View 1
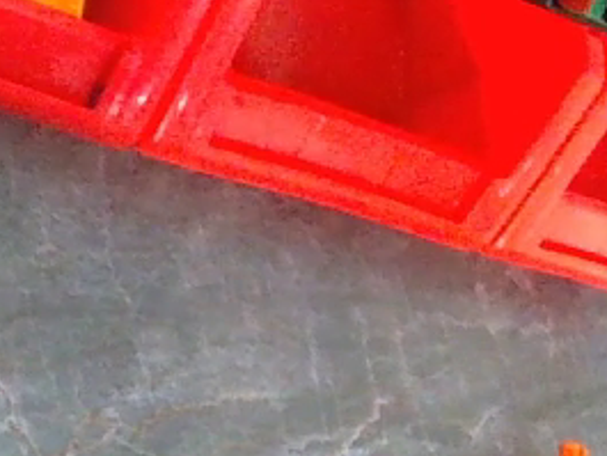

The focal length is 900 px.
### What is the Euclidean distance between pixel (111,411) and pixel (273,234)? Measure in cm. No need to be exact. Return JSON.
{"value_cm": 8}

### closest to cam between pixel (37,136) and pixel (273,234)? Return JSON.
{"value": "pixel (37,136)"}

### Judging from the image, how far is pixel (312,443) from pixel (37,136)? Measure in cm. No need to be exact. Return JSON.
{"value_cm": 12}

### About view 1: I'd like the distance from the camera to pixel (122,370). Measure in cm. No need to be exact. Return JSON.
{"value_cm": 24}

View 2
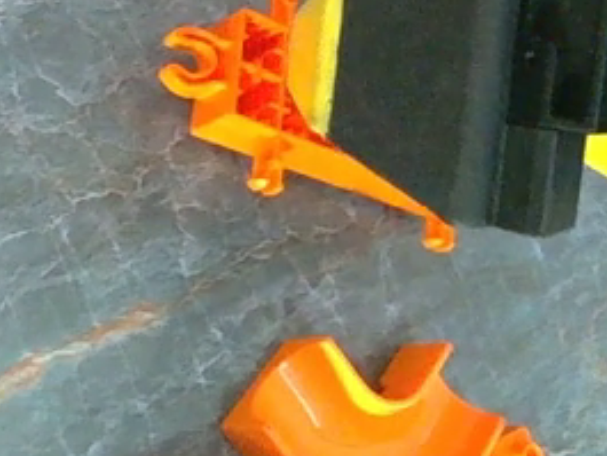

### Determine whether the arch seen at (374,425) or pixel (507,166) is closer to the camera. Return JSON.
{"value": "pixel (507,166)"}

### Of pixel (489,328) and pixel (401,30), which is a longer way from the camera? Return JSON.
{"value": "pixel (489,328)"}

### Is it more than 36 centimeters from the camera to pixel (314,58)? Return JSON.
{"value": false}

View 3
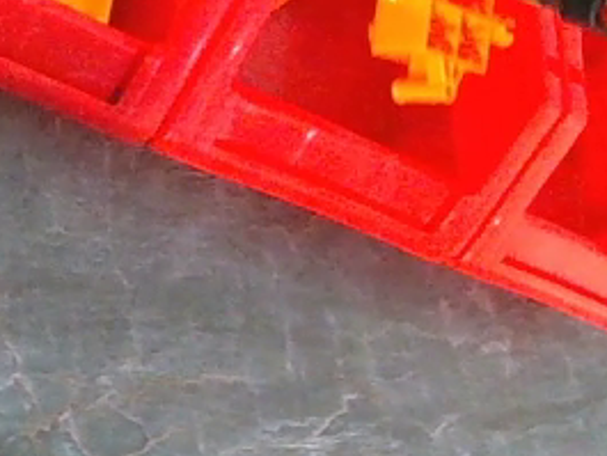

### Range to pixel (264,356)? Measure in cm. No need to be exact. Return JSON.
{"value_cm": 30}

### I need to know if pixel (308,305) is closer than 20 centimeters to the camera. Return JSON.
{"value": false}

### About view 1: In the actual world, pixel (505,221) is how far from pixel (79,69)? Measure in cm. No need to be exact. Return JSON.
{"value_cm": 14}

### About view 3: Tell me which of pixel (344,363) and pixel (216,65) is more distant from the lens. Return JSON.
{"value": "pixel (344,363)"}

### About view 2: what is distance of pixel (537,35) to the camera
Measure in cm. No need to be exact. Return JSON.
{"value_cm": 17}

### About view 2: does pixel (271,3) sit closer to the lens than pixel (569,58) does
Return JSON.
{"value": false}

